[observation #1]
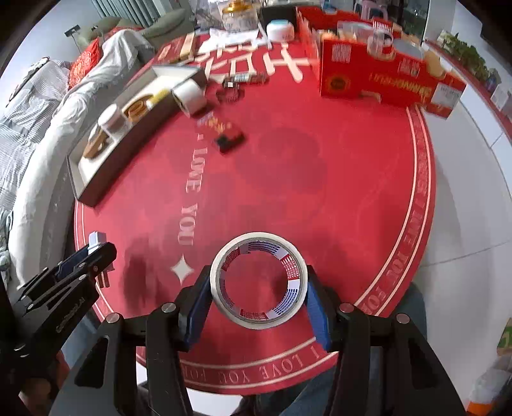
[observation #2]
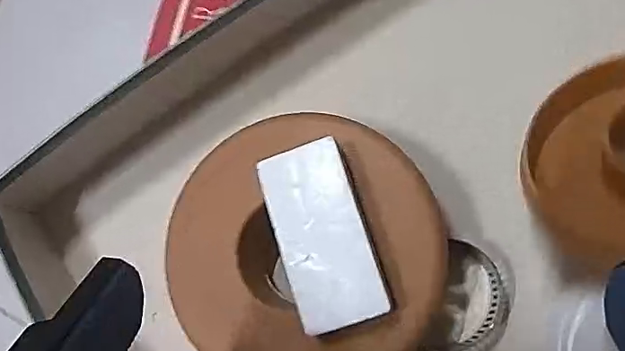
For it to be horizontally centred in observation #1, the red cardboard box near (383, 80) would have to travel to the left.
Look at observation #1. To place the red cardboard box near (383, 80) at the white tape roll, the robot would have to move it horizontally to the left in the image.
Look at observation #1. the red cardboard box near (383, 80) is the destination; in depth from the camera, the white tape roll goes farther
